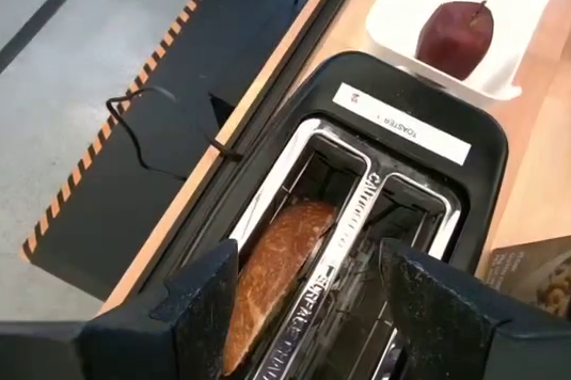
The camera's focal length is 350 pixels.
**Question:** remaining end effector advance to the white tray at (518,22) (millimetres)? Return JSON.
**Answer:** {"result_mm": 283}

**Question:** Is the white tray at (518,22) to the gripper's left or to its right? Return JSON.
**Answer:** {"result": "right"}

